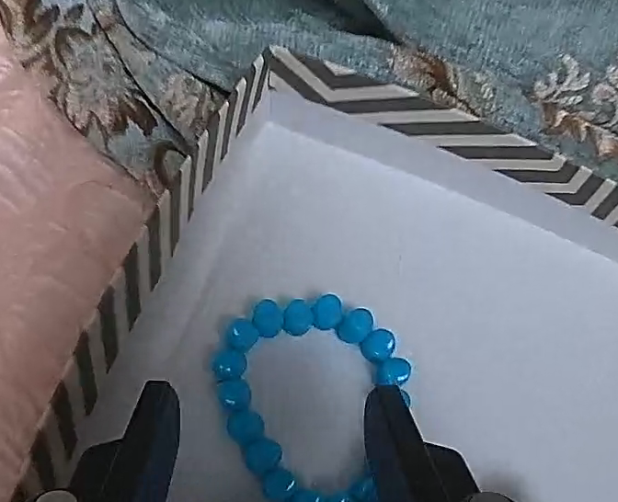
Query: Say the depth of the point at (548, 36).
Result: 0.211 m
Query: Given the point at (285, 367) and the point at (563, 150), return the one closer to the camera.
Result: The point at (285, 367)
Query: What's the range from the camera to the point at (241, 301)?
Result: 0.170 m
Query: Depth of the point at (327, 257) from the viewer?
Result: 0.183 m
